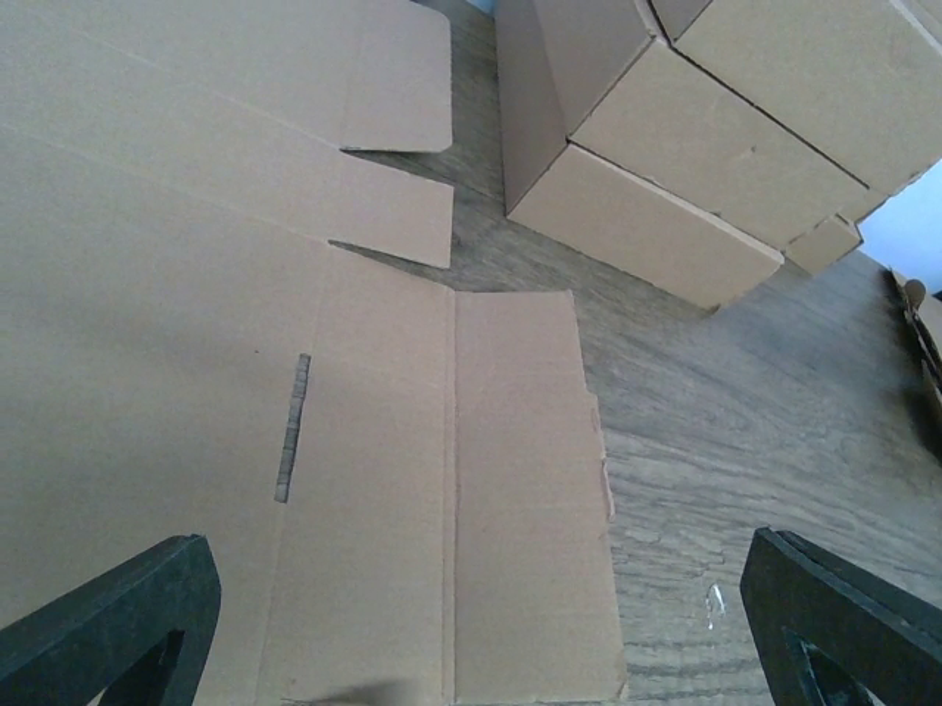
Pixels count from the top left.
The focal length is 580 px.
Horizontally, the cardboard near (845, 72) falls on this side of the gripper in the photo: right
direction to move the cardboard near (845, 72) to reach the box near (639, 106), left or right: left
